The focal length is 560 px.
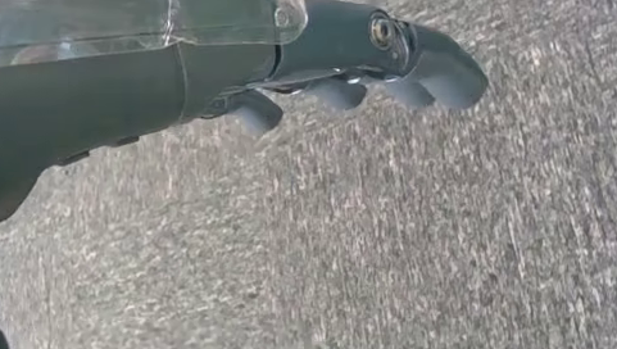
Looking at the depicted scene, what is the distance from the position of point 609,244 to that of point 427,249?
0.464 feet

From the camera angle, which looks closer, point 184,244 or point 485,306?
point 485,306

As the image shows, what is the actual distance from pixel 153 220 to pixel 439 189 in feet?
1.130

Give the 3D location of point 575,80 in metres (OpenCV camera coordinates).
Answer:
(0.211, -0.075, 0.426)

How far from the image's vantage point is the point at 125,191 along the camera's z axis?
0.690 metres

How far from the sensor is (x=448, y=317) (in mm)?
433

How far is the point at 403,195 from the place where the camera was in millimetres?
484

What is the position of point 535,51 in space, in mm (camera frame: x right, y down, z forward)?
(188, -101, 450)

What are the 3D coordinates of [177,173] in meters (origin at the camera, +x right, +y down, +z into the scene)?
(-0.147, 0.001, 0.648)

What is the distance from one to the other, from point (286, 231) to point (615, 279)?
11.59 inches

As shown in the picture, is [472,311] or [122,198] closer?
[472,311]

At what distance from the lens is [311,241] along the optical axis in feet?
1.720

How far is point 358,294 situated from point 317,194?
0.107 metres

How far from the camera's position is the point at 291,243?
1.760 ft

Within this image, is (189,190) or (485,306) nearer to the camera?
(485,306)

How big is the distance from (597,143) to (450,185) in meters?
0.118

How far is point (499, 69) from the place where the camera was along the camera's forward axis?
18.25 inches

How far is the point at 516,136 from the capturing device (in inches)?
17.38

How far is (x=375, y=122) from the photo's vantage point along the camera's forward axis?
51.9 centimetres

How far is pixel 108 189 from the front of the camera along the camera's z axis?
0.707 meters

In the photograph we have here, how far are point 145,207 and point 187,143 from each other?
0.092m
